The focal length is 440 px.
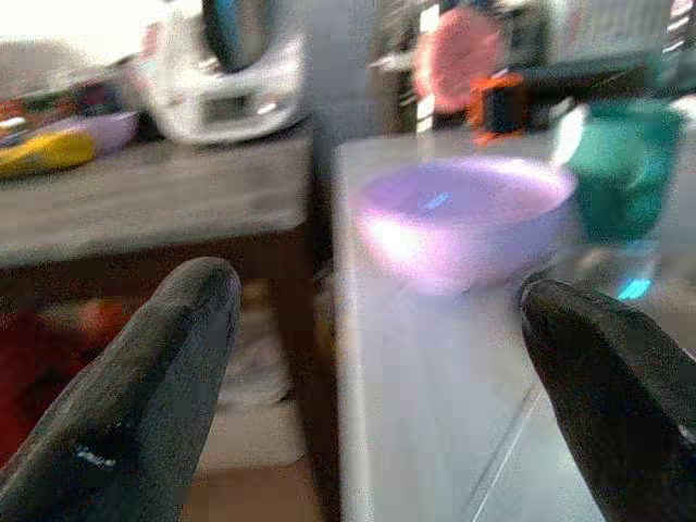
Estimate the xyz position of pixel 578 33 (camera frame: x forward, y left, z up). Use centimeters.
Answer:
(73.1, -37.7, 37.9)

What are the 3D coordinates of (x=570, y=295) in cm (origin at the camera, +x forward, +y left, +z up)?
(9.0, -4.5, -0.7)

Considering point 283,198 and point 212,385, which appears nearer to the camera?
point 212,385

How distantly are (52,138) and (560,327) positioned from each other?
933mm

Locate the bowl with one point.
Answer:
[461, 212]

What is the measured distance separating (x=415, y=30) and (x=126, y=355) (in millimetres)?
869

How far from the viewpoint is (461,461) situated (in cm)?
18.4

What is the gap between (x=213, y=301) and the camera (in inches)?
3.28

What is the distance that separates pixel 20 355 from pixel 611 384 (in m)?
1.022

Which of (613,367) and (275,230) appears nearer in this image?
(613,367)

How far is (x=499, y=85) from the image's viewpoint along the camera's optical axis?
65.0cm

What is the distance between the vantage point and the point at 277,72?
82.4cm

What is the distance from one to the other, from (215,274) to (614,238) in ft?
1.043

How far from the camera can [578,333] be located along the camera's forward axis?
0.081 metres

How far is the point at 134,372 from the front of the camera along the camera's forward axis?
0.202 feet

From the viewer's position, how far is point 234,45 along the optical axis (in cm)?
81.5

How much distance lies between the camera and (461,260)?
0.263 metres

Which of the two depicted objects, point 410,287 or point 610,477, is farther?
point 410,287
